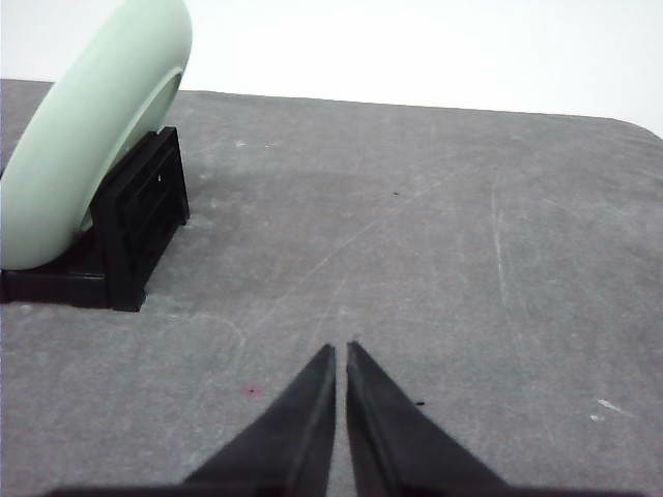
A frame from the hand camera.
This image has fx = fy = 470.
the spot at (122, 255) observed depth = 27.5cm.
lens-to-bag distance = Bag not found.
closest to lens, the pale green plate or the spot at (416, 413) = The spot at (416, 413).
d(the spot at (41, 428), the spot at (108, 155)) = 13.6cm.
